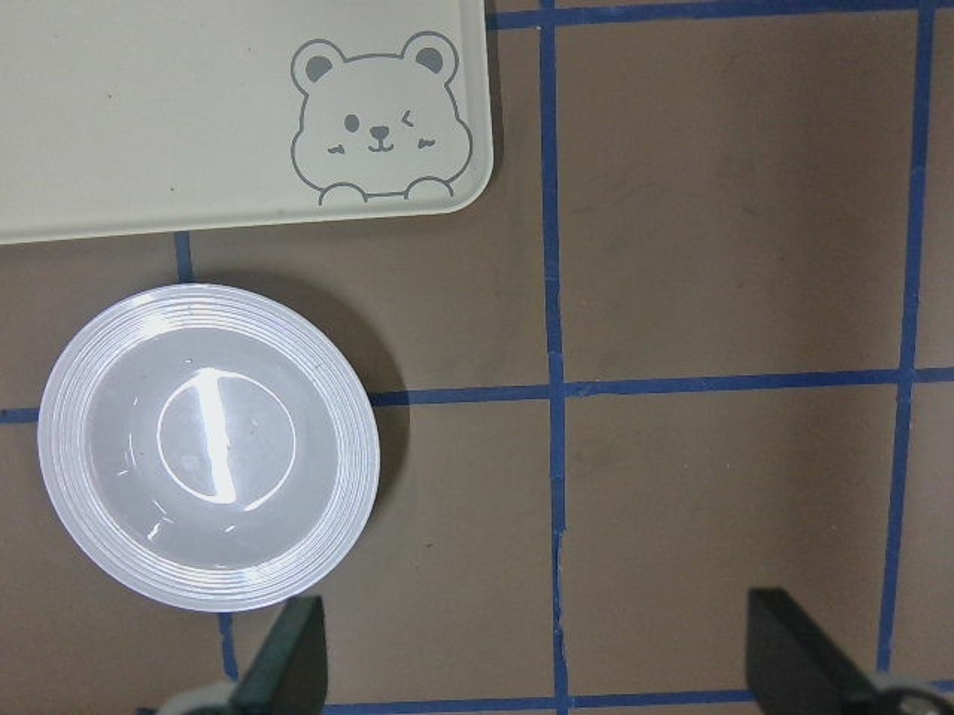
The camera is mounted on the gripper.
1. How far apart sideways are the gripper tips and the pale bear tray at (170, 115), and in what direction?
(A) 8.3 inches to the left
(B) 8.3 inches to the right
A
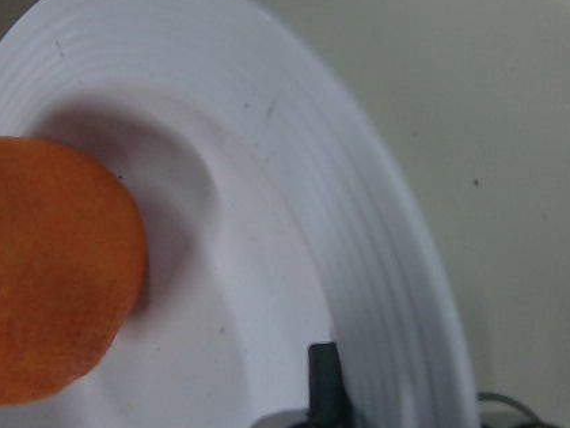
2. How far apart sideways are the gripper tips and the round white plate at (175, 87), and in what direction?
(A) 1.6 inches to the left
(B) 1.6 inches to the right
A
